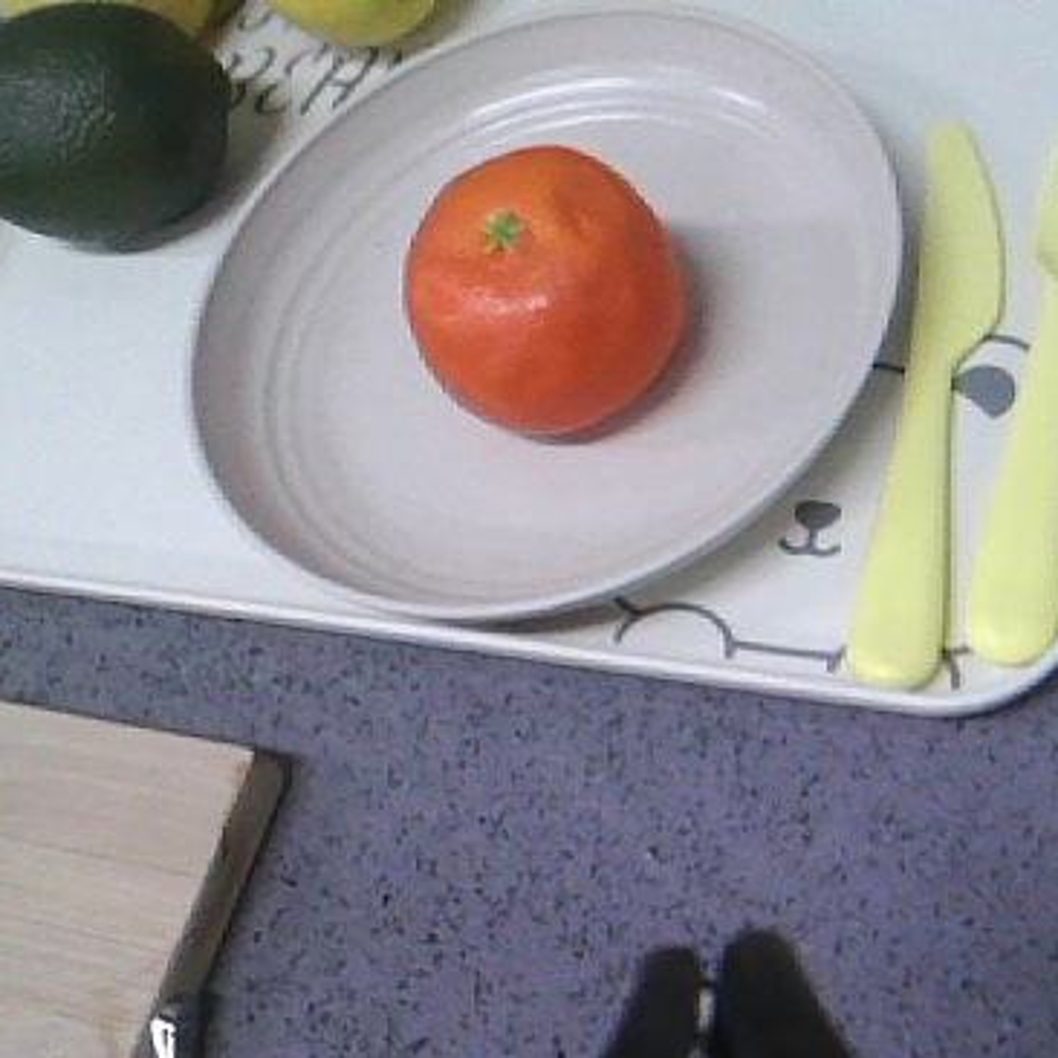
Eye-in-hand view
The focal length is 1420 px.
Input: Which way should I slide the picture under the crop box to centre the plate near <747, 374>, left or right? Return JSON.
Output: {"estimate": "left"}
Input: Were the plate near <747, 374> exchanged with an item placed at the very middle of the picture, in which direction, left or right, would the plate near <747, 374> be carried? Return JSON.
Output: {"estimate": "left"}
